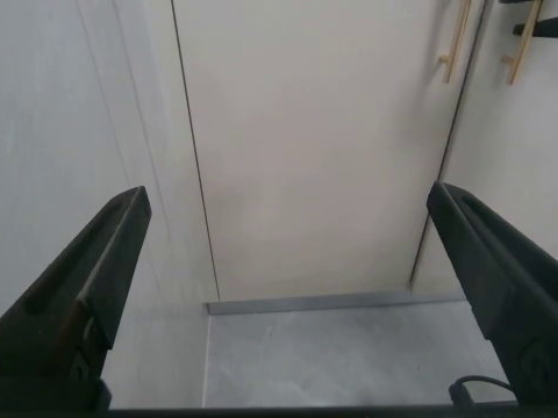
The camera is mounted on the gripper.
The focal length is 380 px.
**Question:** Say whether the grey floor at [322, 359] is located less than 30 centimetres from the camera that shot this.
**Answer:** no

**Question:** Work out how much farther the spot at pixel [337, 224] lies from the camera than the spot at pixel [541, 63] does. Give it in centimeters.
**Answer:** 16.5

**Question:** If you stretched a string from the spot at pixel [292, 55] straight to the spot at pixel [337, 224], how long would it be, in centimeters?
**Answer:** 30.8

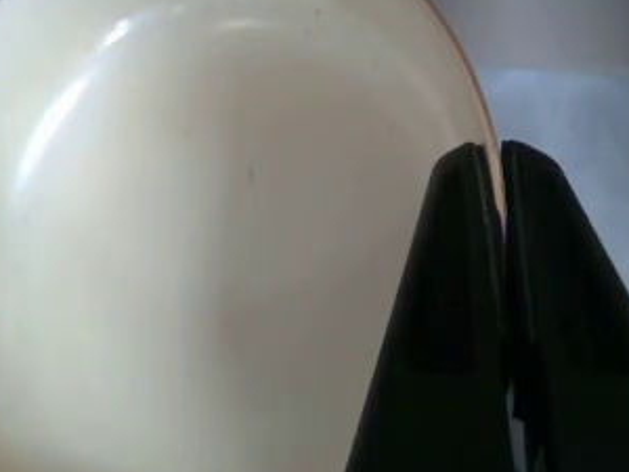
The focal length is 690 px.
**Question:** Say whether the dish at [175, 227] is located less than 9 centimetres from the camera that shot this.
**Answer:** no

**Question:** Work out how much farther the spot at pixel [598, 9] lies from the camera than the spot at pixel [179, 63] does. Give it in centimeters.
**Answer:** 35.5

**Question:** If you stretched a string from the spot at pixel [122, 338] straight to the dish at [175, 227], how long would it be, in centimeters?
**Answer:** 3.3

